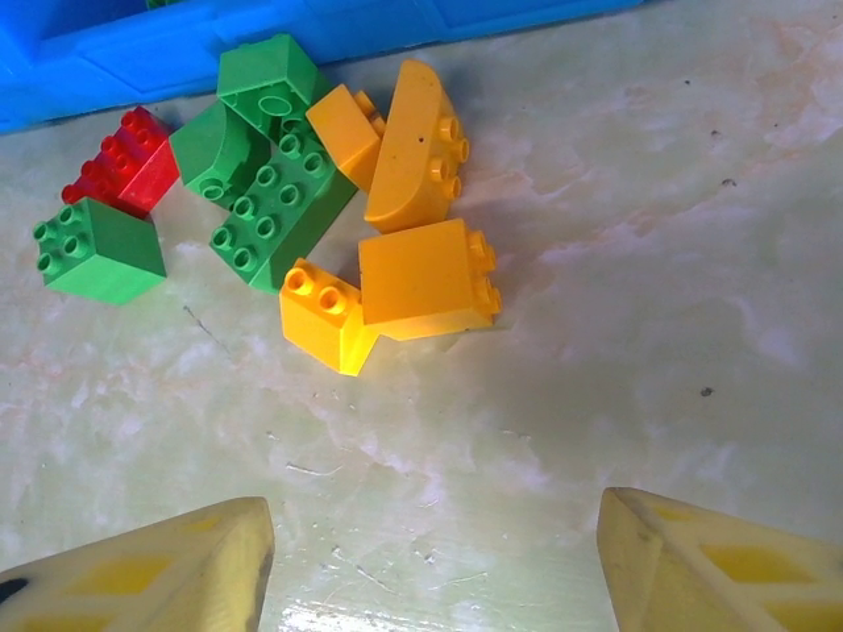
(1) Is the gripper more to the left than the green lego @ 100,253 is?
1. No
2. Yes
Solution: 1
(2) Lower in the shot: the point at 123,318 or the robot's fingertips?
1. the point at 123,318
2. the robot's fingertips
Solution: 2
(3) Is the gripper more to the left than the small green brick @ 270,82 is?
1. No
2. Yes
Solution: 1
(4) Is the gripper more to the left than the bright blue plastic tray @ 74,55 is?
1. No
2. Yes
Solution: 1
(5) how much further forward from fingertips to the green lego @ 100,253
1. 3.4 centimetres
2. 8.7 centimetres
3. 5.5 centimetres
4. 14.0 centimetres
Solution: 4
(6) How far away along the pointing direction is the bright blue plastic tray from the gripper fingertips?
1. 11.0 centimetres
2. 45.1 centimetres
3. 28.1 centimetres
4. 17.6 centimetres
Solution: 4
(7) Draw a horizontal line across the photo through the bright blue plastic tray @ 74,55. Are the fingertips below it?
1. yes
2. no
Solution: 1
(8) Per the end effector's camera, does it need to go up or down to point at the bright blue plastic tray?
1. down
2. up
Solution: 2
